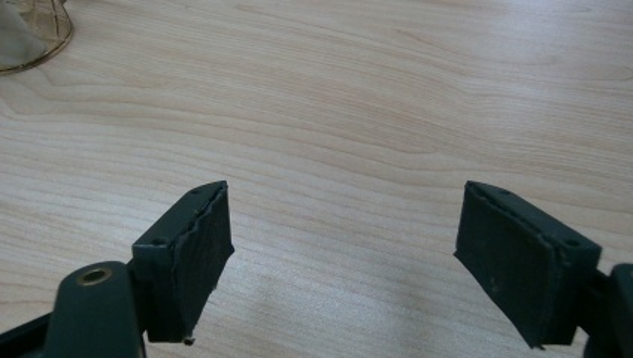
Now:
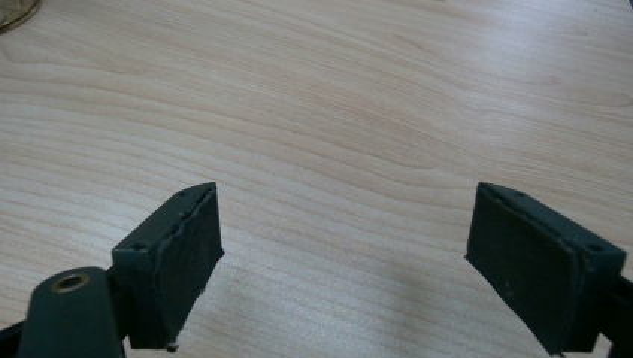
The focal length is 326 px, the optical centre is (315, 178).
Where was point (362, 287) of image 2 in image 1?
[369, 263]
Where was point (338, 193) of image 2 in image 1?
[345, 181]
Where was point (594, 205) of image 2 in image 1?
[594, 177]
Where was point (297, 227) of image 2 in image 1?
[309, 214]
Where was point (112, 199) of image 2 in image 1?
[147, 198]
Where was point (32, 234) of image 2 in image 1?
[83, 232]
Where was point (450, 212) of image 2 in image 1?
[450, 192]
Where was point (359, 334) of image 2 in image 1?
[368, 305]
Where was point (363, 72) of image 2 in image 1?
[365, 68]
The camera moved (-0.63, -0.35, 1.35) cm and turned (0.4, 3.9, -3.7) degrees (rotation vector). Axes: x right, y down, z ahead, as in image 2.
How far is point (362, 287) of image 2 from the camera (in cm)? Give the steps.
Match in image 1: (369, 263)
Lens distortion: small
Corrected for the turn = (369, 263) rotated by (-0.4, -3.9, 3.7) degrees = (341, 267)
Shift in x = 341 - 362 = -21 px
Pixels from centre = 341 - 315 = 26 px
Depth = (focal length * move right - pixels from centre * move ahead) / shift = (326 * (-0.63) - 26 * 1.35) / (-21) = (-205.38 - 35.1) / (-21) = -240.48 / (-21) = 11.5 cm
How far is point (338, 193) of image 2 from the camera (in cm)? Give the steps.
Match in image 1: (345, 181)
Lens distortion: small
Corrected for the turn = (345, 181) rotated by (-0.4, -3.9, 3.7) degrees = (322, 184)
Shift in x = 322 - 338 = -16 px
Pixels from centre = 322 - 315 = 7 px
Depth = (focal length * move right - pixels from centre * move ahead) / shift = (326 * (-0.63) - 7 * 1.35) / (-16) = (-205.38 - 9.45) / (-16) = -214.83 / (-16) = 13.4 cm
